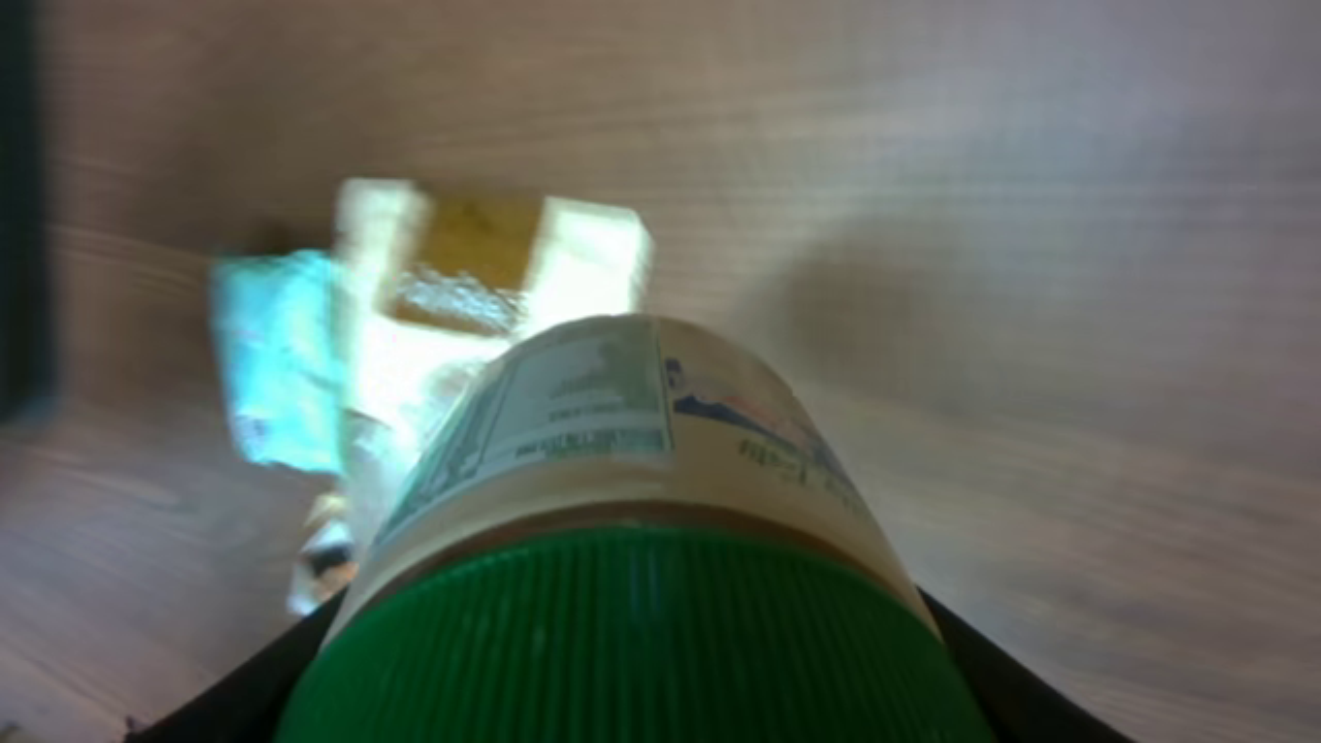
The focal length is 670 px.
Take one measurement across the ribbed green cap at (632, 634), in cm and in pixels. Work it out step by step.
Real size ≈ 5.8 cm
Edges: (341, 634), (929, 634)
Size in the image = 929 - 341 = 588 px
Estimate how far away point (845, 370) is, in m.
0.271
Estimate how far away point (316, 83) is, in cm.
34.3
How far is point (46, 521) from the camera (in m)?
0.502
